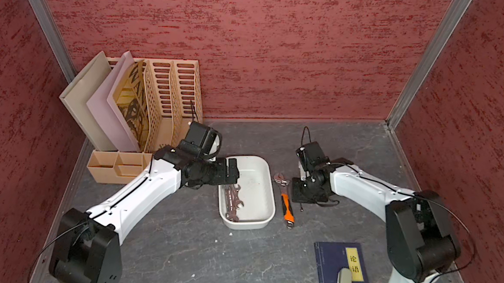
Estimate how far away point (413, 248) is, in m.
0.494
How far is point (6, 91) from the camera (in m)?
0.785
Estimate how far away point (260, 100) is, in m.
1.197
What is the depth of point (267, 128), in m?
1.216
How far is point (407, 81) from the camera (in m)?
1.120
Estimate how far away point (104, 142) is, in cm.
98.3
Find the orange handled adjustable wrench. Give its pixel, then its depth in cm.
(289, 218), 96.1 cm
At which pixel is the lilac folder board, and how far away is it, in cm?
(100, 108), 90.9 cm
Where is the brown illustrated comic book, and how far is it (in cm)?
(134, 96), 101.2 cm
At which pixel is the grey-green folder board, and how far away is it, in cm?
(76, 98), 89.0 cm
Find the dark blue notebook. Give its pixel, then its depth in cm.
(332, 258), 88.8 cm
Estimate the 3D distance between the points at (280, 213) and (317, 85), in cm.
49.0
